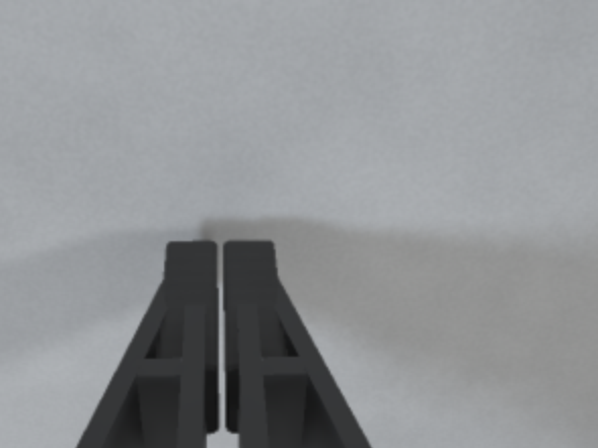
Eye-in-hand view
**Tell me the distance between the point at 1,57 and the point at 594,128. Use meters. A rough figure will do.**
Straight line: 0.08 m.

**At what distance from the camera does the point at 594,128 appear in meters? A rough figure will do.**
About 0.11 m from the camera.

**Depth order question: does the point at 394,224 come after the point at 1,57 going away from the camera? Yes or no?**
Yes

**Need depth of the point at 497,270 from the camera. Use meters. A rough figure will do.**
The point at 497,270 sits about 0.13 m away.

